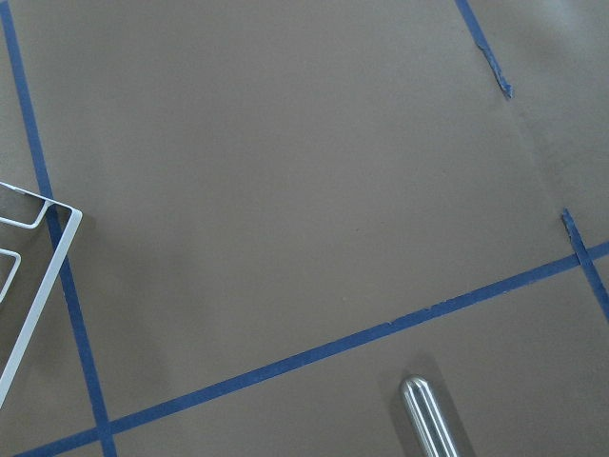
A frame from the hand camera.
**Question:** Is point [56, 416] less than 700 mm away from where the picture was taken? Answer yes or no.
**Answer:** yes

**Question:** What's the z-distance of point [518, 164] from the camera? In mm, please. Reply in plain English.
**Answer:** It's roughly 372 mm from the lens.

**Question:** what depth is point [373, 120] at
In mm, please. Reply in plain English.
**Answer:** That's 382 mm.

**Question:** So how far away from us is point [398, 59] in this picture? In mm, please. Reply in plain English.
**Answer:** 393 mm, roughly.

